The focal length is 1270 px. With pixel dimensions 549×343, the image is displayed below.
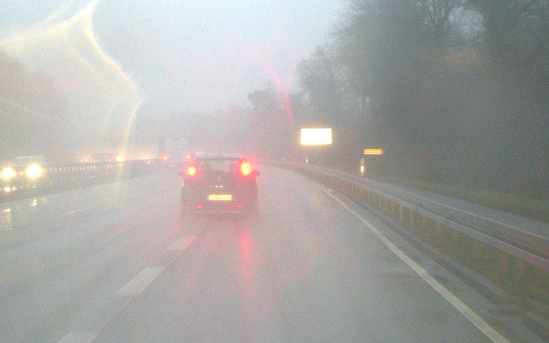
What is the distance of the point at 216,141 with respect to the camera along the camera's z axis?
1032 inches

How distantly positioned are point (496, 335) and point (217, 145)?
16.1 m

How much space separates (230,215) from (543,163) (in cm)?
2160

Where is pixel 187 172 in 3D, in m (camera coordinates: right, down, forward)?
(-1.80, 0.03, 26.18)

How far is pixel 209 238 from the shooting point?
86.0 ft

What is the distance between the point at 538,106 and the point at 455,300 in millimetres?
37236

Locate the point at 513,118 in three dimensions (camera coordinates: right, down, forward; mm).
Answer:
(9467, -2068, 50124)

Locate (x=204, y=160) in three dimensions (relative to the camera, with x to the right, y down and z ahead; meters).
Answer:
(-1.45, -0.22, 26.18)

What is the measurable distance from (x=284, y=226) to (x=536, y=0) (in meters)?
39.6

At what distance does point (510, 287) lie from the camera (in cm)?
1357

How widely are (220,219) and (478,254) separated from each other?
30.1 feet

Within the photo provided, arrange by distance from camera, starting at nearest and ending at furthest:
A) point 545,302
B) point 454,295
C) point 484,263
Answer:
point 545,302
point 454,295
point 484,263

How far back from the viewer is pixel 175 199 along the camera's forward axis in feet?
85.5

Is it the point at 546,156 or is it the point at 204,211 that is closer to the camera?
the point at 204,211

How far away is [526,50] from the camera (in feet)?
208

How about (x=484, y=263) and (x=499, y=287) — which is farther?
(x=484, y=263)

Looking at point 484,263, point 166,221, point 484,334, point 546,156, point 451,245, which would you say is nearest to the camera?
point 484,334

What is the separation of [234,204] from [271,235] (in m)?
1.00

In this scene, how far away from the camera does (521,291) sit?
12934mm

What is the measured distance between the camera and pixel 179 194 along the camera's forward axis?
26.1m

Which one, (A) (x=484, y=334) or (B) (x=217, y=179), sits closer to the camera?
(A) (x=484, y=334)

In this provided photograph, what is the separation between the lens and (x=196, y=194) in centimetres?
2616

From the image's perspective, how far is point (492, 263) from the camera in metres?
16.3
